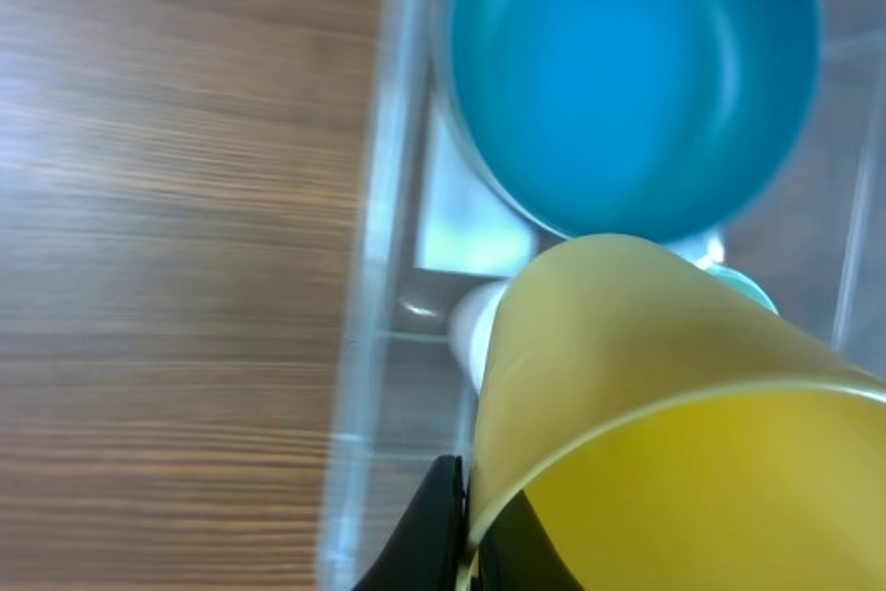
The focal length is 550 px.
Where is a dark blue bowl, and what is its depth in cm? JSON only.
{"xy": [634, 86], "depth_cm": 34.1}
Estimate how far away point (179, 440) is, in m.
0.299
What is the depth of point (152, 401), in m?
0.294
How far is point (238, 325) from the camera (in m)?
0.303
